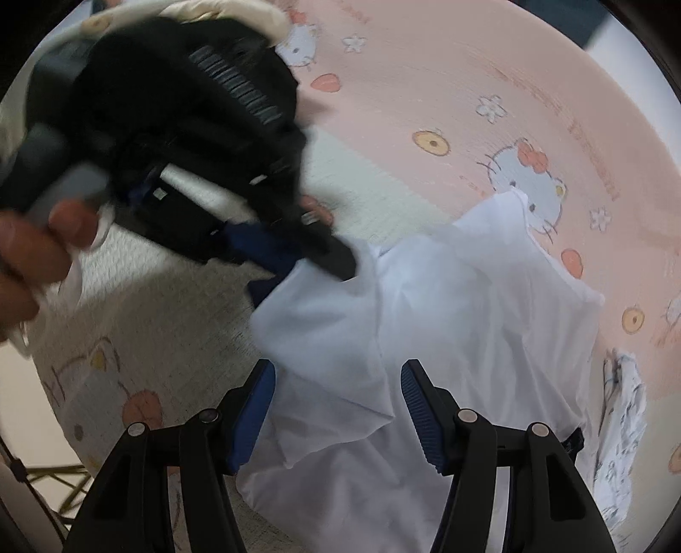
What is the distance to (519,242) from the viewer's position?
281mm

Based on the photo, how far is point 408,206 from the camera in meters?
0.263

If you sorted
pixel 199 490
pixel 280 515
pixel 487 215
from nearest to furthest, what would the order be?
pixel 199 490 → pixel 280 515 → pixel 487 215

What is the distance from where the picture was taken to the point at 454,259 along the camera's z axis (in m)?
0.233

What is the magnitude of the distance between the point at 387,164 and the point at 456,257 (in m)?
0.152

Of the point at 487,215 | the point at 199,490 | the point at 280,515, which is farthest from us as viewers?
the point at 487,215

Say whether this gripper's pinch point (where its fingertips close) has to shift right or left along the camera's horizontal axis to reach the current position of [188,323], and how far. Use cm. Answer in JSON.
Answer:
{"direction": "left", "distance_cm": 9.7}

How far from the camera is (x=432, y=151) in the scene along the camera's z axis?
13.94 inches

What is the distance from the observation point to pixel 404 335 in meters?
0.183

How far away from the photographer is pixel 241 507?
4.15 inches

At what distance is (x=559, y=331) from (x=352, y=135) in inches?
14.72

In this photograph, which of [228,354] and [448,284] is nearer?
[228,354]

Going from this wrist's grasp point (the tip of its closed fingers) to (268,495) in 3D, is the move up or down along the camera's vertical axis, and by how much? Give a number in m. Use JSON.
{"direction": "down", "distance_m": 0.076}

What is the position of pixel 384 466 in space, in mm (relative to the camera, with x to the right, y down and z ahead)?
(26, 105, 133)

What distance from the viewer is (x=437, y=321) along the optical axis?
196 mm

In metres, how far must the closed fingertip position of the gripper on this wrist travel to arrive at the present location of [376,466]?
0.070

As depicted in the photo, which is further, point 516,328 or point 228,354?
point 516,328

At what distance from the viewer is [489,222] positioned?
0.288 m

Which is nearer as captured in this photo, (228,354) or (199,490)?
(199,490)

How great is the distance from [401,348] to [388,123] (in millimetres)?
385

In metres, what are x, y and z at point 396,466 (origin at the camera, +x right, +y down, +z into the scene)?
(0.034, 0.106, 0.134)

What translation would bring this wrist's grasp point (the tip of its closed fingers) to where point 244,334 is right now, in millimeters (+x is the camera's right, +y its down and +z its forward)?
(-60, -12, 23)

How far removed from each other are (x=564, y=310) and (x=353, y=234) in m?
0.302

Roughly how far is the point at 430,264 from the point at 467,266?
47 millimetres

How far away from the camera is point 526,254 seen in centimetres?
27.6

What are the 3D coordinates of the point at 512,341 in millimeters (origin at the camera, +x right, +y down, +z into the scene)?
(160, 43, 204)

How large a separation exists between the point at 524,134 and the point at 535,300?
0.316 metres
